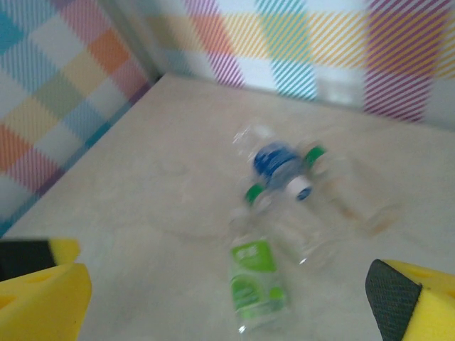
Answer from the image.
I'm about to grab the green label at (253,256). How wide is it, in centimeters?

4.1

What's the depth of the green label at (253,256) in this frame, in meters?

0.336

